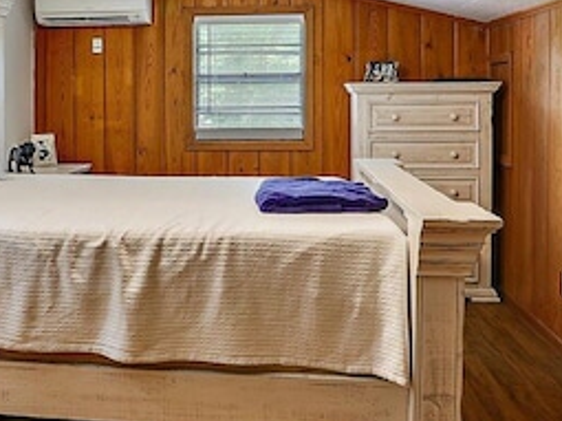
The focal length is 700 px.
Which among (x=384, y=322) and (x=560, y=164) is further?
(x=560, y=164)

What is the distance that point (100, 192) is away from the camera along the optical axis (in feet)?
9.97

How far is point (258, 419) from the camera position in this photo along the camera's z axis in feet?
7.64

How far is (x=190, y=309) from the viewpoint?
2.24m

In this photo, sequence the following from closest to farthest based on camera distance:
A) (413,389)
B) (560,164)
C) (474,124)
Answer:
(413,389) < (560,164) < (474,124)

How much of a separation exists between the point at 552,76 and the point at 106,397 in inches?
108

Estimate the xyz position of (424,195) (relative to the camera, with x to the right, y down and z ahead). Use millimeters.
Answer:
(470, -62, 2467)

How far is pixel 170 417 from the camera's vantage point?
7.66ft

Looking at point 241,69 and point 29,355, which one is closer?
point 29,355

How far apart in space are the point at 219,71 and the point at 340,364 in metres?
3.00

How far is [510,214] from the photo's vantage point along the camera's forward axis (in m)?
4.50

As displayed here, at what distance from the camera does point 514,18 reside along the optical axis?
14.0 ft

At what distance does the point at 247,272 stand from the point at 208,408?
47 centimetres

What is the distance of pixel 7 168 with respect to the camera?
4.15 meters

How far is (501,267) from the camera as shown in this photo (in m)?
4.69

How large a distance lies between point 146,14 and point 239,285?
9.45 feet

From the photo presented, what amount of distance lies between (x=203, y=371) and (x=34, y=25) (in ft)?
10.8

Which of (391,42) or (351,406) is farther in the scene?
(391,42)

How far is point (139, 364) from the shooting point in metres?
2.29

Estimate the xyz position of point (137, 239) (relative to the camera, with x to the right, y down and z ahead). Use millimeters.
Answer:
(-462, 89, 2231)

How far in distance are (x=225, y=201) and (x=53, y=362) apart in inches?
35.7

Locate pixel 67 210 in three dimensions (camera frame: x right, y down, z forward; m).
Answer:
(-0.80, 0.00, 2.56)

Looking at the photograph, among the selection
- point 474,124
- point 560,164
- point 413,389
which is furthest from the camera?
point 474,124
